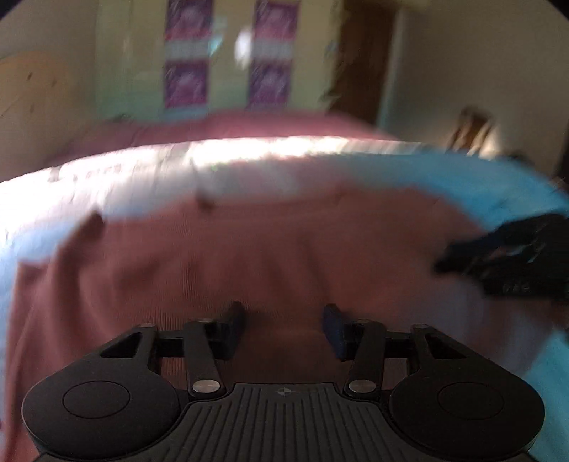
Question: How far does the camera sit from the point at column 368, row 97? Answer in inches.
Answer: Somewhere near 112.9 inches.

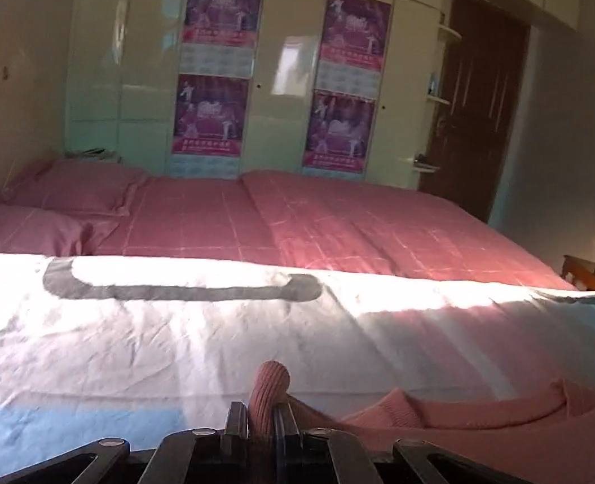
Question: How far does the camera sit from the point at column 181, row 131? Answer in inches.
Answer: Somewhere near 83.2 inches.

